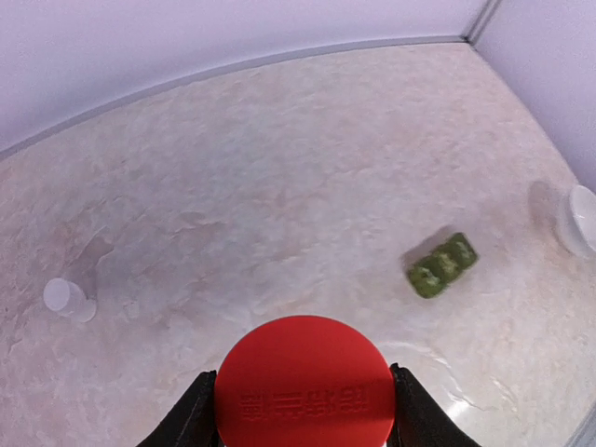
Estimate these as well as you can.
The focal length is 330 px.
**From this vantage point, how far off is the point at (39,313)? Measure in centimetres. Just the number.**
26

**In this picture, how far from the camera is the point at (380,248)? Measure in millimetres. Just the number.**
355

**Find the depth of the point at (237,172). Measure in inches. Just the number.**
14

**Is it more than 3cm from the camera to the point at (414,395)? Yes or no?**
Yes.

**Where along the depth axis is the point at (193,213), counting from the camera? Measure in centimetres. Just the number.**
34

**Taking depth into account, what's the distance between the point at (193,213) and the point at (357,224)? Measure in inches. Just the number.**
7

